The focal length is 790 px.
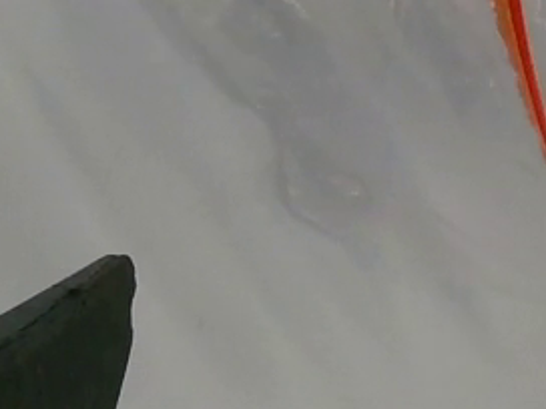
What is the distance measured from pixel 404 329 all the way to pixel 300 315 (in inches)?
2.34

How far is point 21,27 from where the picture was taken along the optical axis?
0.449 m

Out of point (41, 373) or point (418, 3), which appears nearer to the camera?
point (41, 373)

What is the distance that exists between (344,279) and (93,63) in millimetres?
185

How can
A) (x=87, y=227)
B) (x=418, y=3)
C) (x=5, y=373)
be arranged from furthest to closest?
(x=418, y=3) → (x=87, y=227) → (x=5, y=373)

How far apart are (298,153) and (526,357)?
0.581 feet

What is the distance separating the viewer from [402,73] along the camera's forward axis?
1.562ft

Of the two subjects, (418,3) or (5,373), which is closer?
(5,373)

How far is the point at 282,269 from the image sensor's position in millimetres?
438

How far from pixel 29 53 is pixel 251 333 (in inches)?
7.73

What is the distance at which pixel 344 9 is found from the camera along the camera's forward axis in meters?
0.481

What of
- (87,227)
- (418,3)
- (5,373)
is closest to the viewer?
(5,373)

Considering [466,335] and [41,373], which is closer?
[41,373]

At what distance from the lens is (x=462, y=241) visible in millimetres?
456

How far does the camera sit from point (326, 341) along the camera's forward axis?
0.432 metres

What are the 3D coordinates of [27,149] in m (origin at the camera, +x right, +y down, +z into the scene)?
(-0.130, -0.030, 0.433)

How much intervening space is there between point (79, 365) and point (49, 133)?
0.333 metres

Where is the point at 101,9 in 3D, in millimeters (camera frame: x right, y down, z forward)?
(-98, -112, 458)

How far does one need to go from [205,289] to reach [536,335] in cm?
19.2

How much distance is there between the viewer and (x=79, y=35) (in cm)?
45.3

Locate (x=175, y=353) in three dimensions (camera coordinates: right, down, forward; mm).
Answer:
(-50, 77, 420)

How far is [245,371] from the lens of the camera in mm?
422

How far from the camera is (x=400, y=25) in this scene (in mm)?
484
